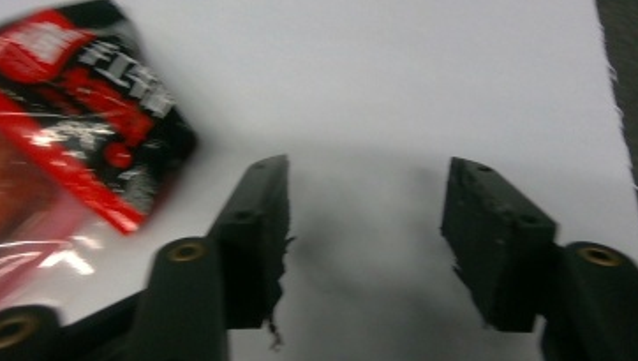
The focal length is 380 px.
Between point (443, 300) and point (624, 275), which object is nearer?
point (624, 275)

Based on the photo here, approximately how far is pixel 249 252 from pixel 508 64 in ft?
0.430

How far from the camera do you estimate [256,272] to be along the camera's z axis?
0.074 metres

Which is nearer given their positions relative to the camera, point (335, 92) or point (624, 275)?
point (624, 275)

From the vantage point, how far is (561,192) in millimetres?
132

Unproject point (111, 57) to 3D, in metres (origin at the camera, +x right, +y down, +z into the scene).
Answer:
(-0.072, -0.043, 0.134)

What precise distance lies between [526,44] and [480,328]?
0.112 metres

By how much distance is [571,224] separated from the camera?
0.130 metres

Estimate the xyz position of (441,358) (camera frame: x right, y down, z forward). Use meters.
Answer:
(0.039, 0.057, 0.122)

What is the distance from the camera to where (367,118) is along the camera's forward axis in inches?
5.64

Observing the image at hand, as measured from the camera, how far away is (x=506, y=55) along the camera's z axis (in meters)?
0.150

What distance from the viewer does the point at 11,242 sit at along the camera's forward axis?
0.408ft

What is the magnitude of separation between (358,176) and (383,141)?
1.6 centimetres

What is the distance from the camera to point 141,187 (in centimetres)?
12.7

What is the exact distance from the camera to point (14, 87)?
12.6 cm

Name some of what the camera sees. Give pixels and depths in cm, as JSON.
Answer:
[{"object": "packet", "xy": [53, 125], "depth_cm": 12.5}]

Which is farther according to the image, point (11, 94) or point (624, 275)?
point (11, 94)

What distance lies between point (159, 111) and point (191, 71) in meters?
0.029
